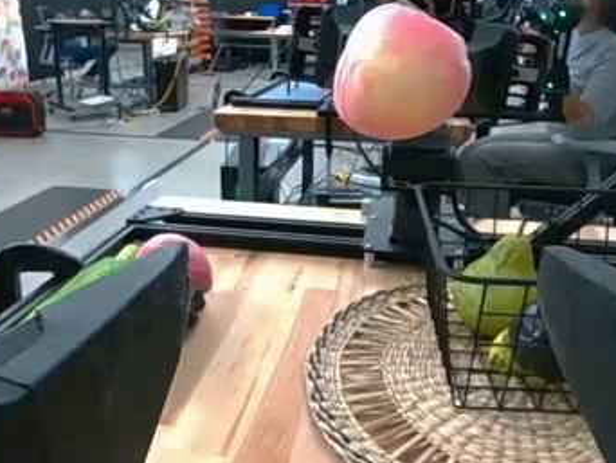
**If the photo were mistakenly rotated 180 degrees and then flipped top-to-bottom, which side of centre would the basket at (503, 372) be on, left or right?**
Left

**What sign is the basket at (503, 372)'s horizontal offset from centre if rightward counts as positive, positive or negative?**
Positive

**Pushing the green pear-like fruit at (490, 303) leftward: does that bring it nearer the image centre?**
Yes

